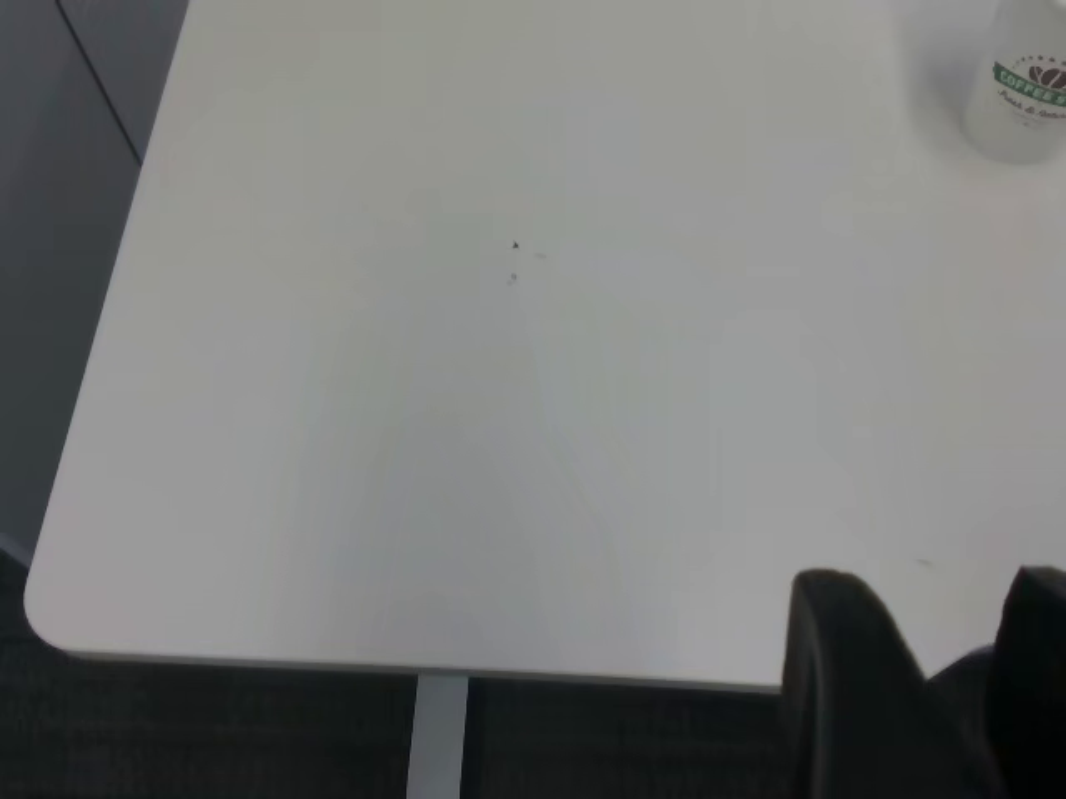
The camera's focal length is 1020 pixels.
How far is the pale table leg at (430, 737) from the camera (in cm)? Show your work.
Actual size ≈ 5.6 cm
Edges: (412, 736), (462, 740)
Size in pixels = √((462 − 412)² + (740 − 736)²) = 50 px
Depth = focal length × actual size ÷ size in pixels = 1020 × 5.6 ÷ 50 = 114.2 cm
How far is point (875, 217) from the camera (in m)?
0.575
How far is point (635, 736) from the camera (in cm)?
117.0
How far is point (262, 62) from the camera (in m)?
0.623
